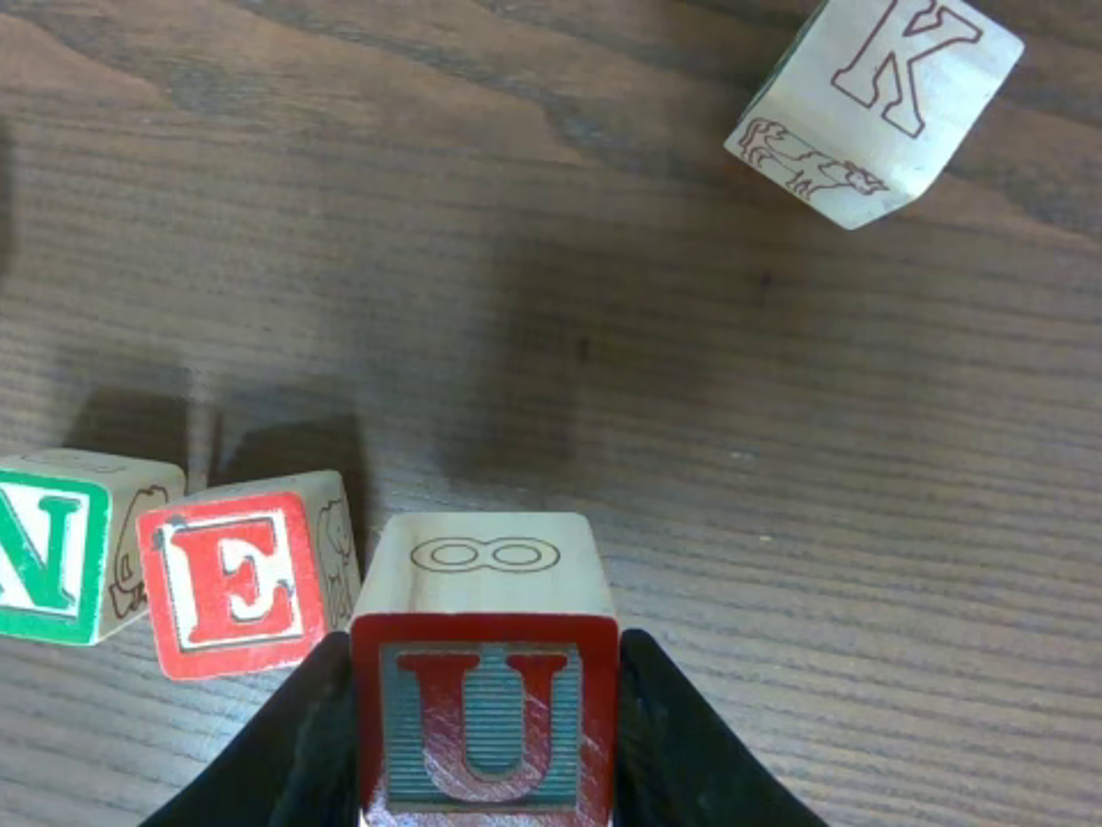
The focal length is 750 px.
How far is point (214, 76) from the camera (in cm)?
15.3
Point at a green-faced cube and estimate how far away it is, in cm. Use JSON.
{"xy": [44, 573], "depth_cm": 12.9}
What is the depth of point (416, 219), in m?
0.152
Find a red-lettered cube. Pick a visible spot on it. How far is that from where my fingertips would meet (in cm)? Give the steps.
Where the fingertips would meet: pixel (463, 679), depth ≈ 9.5 cm
Red-lettered cube: pixel (249, 554), depth ≈ 12.7 cm
Ahead = object depth − fingertip depth = 12.7 − 9.5 = 3.2 cm
Right of the fingertips ≈ -3.7 cm
Down from the fingertips ≈ -1.0 cm
Straight-line distance = √(ahead² + right² + down²) = √(3.2² + (-3.7)² + (-1.0)²) = 5.0 cm
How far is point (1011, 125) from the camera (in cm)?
14.4
